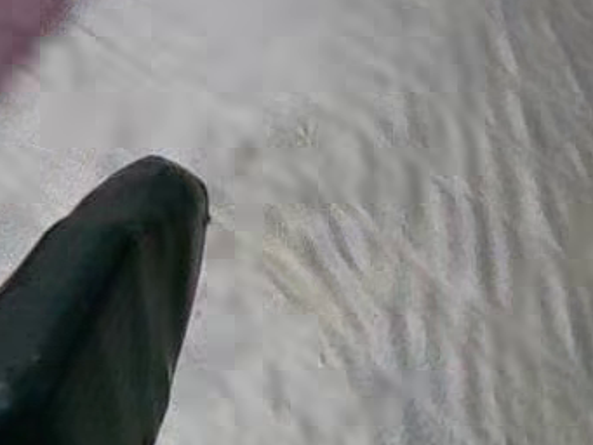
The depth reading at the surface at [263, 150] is 71 cm.
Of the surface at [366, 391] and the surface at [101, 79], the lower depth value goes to the surface at [366, 391].
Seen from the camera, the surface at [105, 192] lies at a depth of 9 cm.
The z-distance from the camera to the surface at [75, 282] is 7 cm.
